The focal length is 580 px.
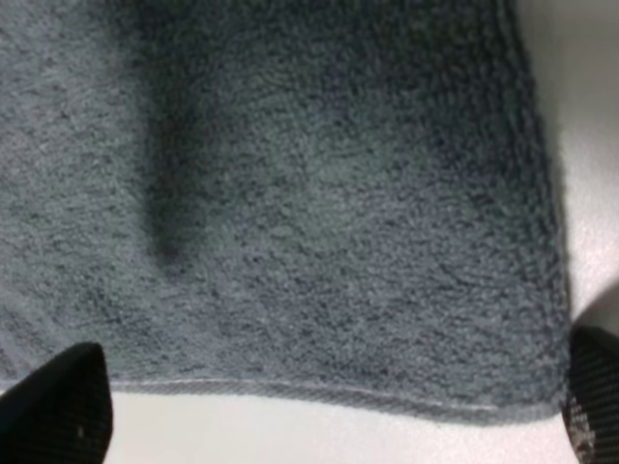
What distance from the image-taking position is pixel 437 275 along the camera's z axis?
4.62 inches

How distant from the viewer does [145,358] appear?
0.17 m

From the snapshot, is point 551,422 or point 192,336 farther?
point 192,336

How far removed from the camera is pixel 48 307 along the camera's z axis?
0.555ft

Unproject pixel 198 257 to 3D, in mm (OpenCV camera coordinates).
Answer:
(-27, 5, 137)

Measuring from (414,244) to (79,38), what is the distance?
0.08 m

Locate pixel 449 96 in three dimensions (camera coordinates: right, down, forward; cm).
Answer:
(2.2, -2.3, 9.6)

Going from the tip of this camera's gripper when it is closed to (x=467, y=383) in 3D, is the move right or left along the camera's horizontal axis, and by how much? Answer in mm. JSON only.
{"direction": "right", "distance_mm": 29}

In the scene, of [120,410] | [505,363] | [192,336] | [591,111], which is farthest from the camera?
[120,410]

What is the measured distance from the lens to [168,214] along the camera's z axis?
13.1cm

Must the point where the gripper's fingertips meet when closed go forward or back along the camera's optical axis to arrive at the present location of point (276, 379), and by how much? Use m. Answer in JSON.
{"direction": "forward", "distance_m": 0.032}

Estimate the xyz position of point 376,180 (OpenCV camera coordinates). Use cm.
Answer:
(1.2, -1.0, 11.0)

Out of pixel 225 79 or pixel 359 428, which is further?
pixel 359 428

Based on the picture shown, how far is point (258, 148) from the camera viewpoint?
11.3 cm

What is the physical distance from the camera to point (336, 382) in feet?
0.49

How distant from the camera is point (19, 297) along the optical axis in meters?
0.17

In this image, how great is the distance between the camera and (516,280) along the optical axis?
0.11m

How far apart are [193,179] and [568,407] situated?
9.1 centimetres

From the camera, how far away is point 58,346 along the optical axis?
18.0cm

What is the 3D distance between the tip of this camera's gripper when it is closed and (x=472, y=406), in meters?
0.03

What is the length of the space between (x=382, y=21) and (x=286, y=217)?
0.146 ft

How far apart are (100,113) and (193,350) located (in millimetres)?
68

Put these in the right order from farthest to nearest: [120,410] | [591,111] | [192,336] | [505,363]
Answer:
[120,410] → [192,336] → [505,363] → [591,111]

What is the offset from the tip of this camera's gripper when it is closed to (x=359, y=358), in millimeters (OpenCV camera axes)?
(7, -1, 16)

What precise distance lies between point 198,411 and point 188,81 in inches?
4.24

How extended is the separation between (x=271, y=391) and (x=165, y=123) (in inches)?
3.13

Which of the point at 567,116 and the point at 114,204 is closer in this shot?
the point at 567,116
